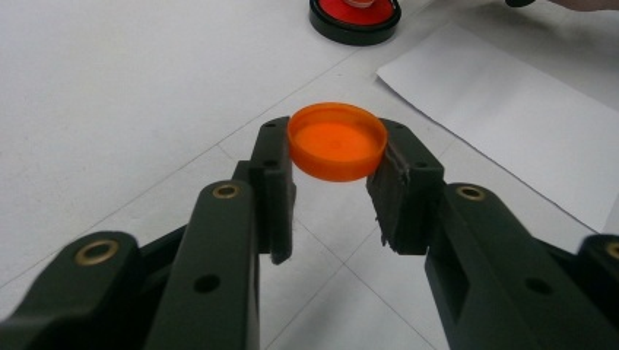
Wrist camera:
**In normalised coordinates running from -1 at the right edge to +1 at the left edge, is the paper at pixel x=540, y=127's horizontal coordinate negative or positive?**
negative

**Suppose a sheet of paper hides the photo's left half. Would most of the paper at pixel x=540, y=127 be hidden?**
no

